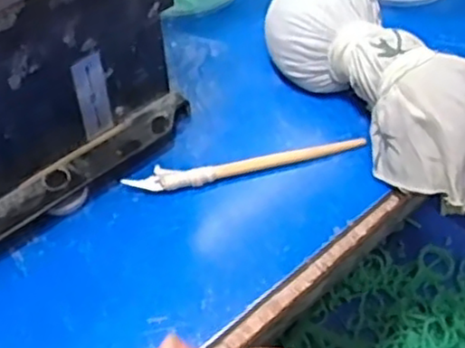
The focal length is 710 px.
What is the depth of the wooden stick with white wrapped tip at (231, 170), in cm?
35.3
